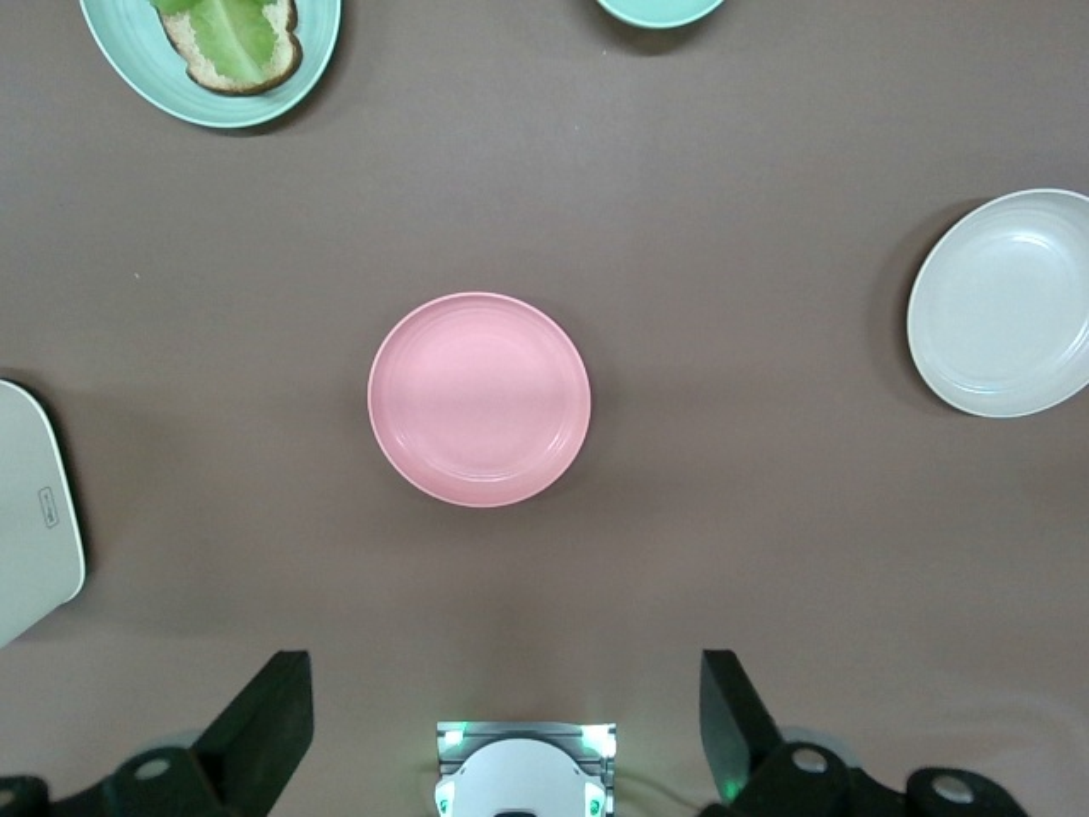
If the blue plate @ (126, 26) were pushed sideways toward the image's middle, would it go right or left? right
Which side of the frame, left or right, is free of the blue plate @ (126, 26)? right
